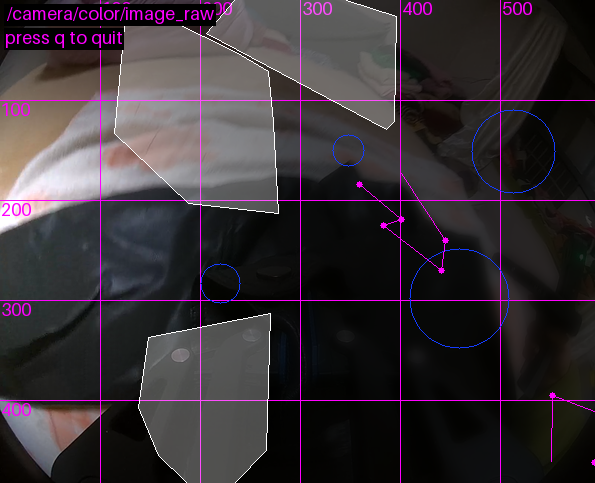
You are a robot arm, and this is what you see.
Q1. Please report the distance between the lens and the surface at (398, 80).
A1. 117.1 cm

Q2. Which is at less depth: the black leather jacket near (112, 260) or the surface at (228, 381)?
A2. the surface at (228, 381)

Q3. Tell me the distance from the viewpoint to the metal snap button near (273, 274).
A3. 10.2 cm

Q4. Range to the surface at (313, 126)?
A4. 39.0 cm

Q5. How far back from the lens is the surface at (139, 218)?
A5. 14.4 cm

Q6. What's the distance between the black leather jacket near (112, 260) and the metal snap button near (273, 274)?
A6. 11.5 cm

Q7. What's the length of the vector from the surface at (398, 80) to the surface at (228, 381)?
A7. 171.3 cm

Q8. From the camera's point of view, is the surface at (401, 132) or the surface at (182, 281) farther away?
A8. the surface at (401, 132)

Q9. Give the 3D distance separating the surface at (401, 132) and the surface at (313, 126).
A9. 56.8 cm

